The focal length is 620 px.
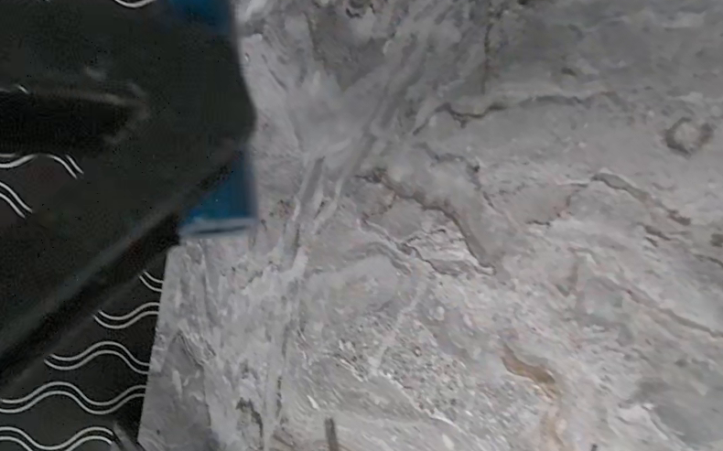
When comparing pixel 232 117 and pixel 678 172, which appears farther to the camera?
pixel 678 172

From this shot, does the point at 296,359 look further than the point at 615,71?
Yes

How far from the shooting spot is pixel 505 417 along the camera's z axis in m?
0.227

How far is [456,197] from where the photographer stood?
274mm

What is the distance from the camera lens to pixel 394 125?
1.052 feet

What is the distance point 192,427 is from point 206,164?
16.44 inches

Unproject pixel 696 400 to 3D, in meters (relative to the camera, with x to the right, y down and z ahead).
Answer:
(0.099, 0.048, 0.173)

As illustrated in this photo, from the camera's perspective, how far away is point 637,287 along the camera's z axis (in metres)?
0.196

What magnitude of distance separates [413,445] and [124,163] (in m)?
0.212

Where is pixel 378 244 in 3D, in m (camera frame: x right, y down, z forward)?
(0.009, 0.011, 0.313)

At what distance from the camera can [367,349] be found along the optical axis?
0.304 metres

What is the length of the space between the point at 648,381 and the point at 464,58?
6.25 inches

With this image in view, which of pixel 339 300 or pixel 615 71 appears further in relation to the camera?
pixel 339 300

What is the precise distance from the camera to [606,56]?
8.84 inches

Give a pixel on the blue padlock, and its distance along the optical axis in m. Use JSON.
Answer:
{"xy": [232, 198], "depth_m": 0.098}

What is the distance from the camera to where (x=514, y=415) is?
22.4 centimetres

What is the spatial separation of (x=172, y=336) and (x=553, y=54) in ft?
1.319

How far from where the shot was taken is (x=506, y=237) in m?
0.245
